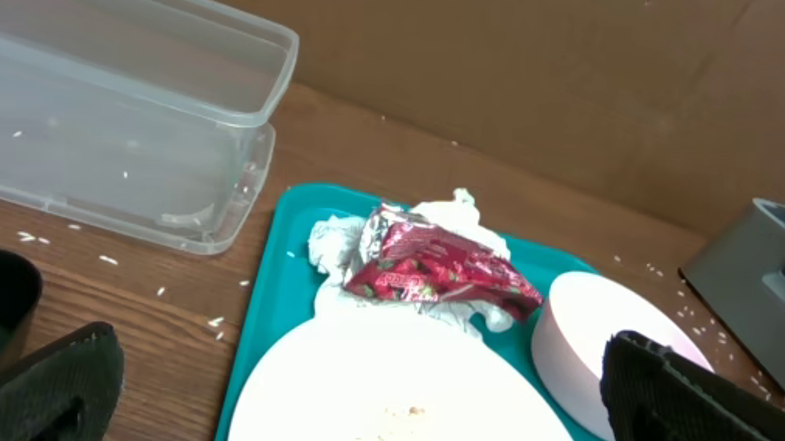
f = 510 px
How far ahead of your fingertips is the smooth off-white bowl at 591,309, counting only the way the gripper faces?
around 19.0cm
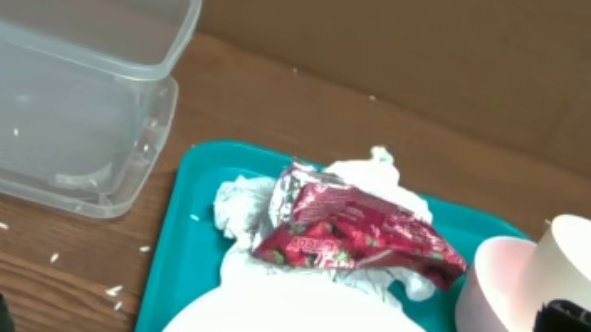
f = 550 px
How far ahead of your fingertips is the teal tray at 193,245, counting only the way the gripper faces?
around 19.6cm
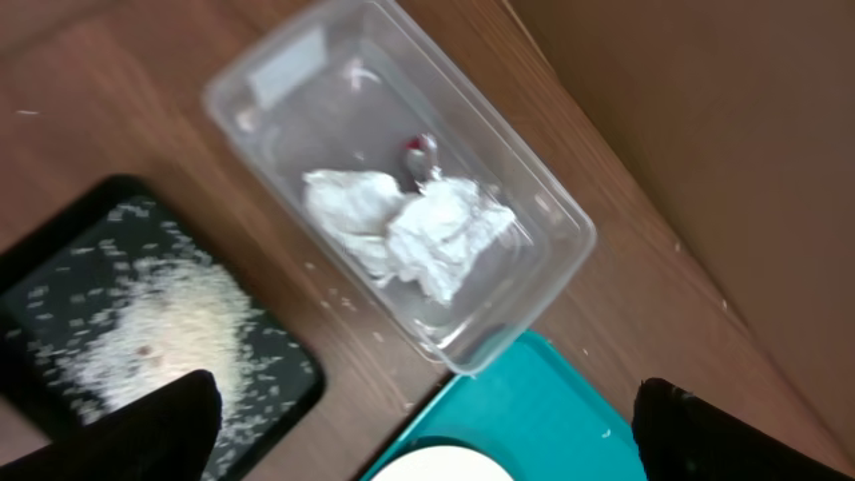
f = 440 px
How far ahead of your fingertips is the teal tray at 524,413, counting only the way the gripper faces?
around 26.4cm
